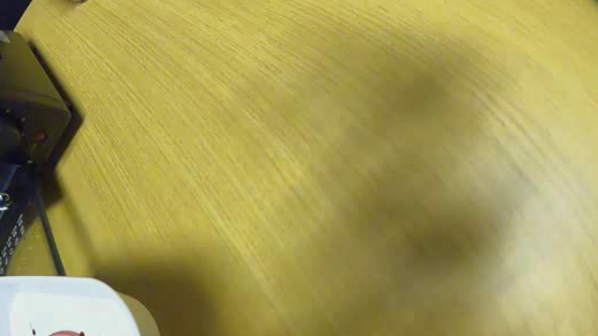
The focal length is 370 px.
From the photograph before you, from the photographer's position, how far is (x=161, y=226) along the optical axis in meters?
0.24

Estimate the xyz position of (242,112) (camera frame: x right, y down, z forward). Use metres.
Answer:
(-0.034, -0.040, 0.234)

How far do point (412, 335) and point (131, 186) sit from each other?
0.731 ft

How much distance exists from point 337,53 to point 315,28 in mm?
26

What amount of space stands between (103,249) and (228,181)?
128 mm

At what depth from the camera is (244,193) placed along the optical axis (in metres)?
0.22

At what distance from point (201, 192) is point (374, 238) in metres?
0.11

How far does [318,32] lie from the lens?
224 millimetres

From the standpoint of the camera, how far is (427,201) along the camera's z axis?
0.618 ft

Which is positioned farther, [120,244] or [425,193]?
[120,244]

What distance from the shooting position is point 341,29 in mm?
220

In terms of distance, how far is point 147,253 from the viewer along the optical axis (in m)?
0.24

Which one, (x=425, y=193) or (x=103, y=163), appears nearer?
(x=425, y=193)

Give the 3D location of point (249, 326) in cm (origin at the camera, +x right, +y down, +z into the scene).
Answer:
(-2.6, 10.9, 20.6)

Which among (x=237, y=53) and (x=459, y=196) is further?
(x=237, y=53)

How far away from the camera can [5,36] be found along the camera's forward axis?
0.32 m

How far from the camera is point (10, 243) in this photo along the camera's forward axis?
0.30m

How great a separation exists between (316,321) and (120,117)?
0.22 metres

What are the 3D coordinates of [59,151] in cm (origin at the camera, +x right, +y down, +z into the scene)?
(-21.6, -2.7, 29.6)

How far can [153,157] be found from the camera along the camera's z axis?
25.3cm
